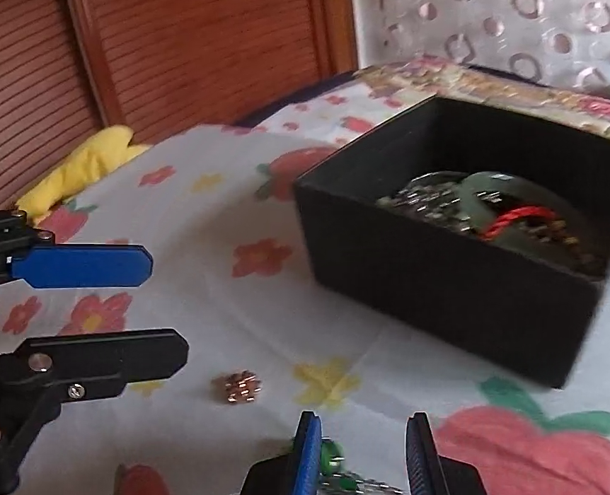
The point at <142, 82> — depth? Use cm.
85.6
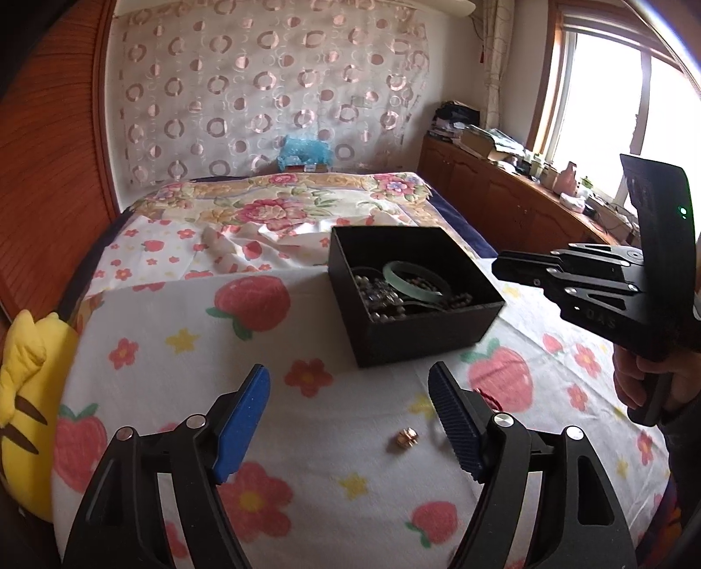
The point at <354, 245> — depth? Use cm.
27.2
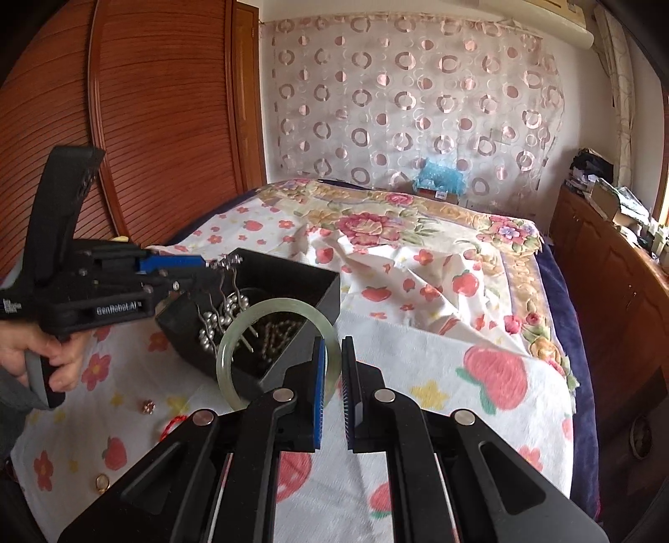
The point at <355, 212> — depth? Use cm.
112.8
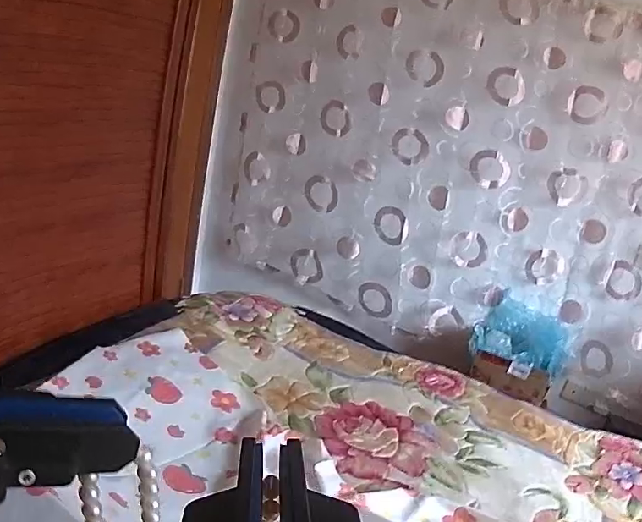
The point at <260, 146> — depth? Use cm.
223.2
